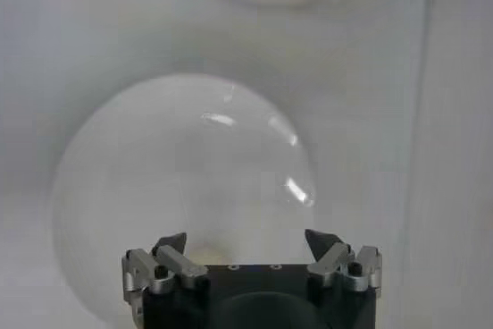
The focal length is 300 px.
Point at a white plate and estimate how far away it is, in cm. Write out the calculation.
Pixel: (126, 171)
Opposite edges: (55, 235), (301, 144)
Span in pixels = sqrt((301 - 55)^2 + (235 - 144)^2) = 262 px
Real span: about 30.6 cm
Depth = focal length * real span / span in pixels = 300 * 30.6 / 262 = 35.0 cm
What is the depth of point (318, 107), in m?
0.42
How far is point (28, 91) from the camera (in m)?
0.30
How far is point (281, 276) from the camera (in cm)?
15.7
